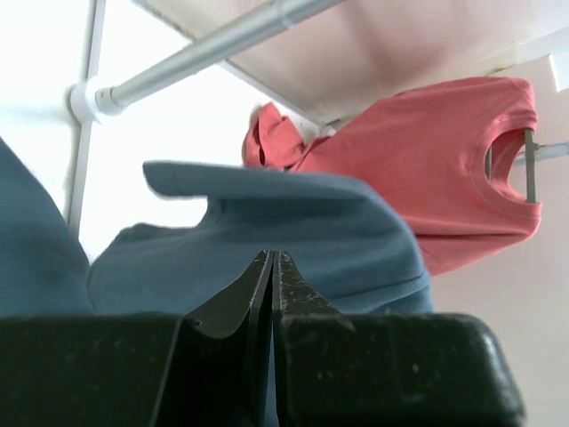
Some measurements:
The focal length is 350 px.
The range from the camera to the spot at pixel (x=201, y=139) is 52.0 cm.
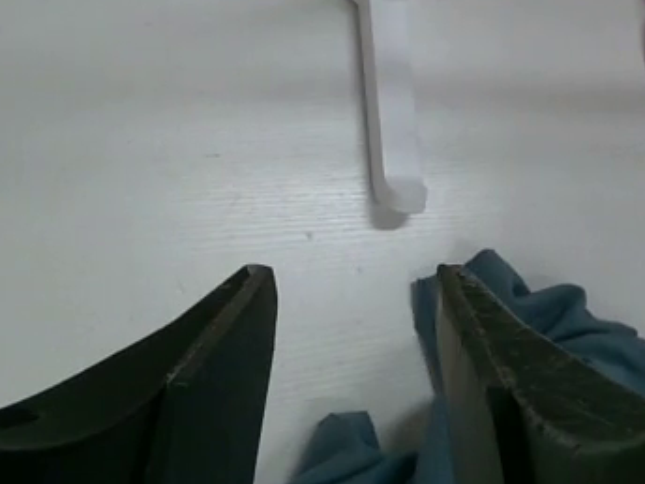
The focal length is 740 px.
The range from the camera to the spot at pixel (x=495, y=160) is 53.7 cm.
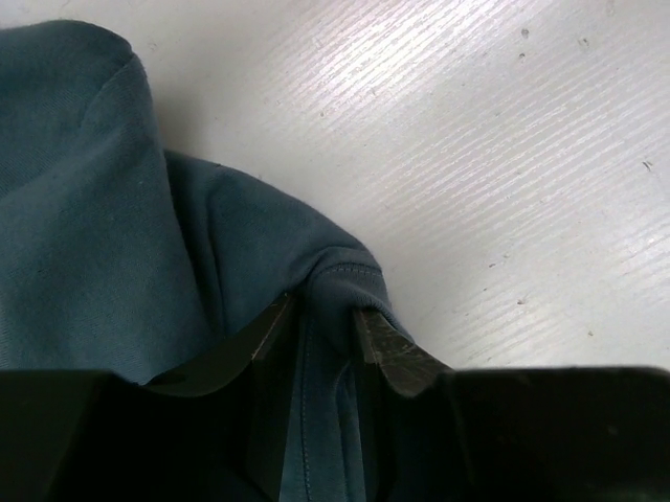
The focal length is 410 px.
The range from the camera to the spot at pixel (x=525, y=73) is 12.9 cm.
